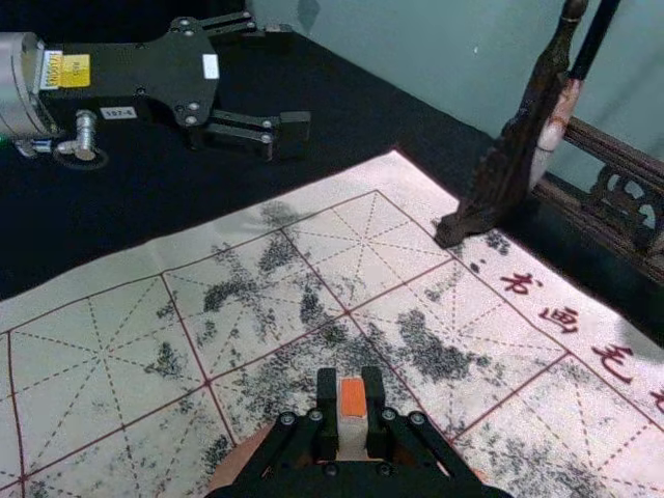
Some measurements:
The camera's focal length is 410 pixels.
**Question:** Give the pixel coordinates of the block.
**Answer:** 353,402

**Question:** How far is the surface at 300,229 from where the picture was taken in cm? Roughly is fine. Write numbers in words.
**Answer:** Thirty-four centimetres

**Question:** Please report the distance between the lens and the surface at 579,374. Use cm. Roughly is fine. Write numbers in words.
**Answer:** Twenty-four centimetres

